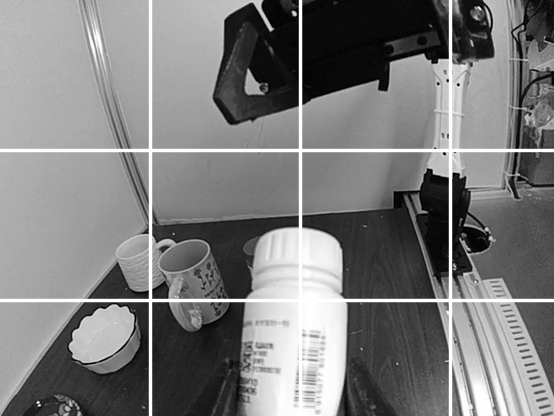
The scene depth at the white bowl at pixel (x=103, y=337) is 468 millimetres.
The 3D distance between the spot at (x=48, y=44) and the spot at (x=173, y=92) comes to 354 millimetres.
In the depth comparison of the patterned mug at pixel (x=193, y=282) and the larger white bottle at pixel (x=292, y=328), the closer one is the larger white bottle.
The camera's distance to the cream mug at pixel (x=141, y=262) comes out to 567 millimetres.
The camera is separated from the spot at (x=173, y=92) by 730 millimetres.
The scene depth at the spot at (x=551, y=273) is 391 millimetres.
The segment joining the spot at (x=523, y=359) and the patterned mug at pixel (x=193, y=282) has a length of 480 millimetres.
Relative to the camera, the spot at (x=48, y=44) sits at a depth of 541 millimetres.
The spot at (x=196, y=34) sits 650 millimetres from the camera.
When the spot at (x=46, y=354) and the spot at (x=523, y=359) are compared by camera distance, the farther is the spot at (x=46, y=354).
